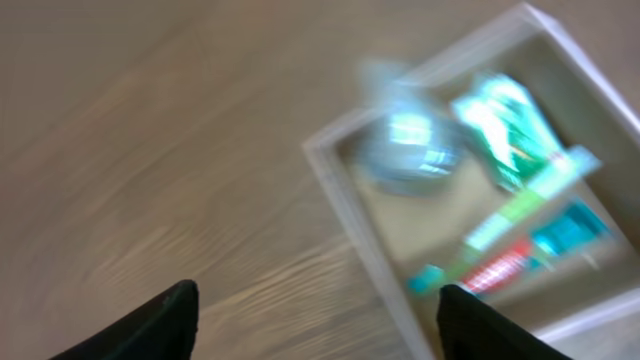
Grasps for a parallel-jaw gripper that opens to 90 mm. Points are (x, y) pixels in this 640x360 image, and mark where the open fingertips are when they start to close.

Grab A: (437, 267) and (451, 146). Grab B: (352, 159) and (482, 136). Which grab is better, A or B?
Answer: B

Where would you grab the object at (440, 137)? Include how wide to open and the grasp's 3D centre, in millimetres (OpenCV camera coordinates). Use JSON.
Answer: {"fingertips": [[374, 191], [434, 93]], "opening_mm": 82, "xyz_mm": [59, -27, 231]}

